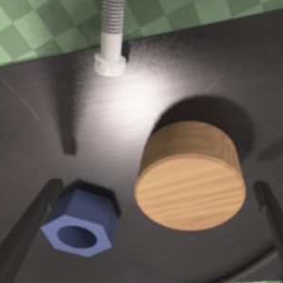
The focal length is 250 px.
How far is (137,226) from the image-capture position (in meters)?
0.18

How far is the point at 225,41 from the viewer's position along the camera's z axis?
3.98 inches

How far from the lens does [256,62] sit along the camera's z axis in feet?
0.34

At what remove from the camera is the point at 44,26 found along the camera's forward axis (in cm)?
11.3

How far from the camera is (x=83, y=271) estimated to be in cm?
23.1

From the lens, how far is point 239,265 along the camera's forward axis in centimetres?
19.8

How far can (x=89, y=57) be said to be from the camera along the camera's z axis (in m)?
0.12

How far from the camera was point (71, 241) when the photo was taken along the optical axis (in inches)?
6.82

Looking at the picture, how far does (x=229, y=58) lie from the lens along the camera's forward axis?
0.10m
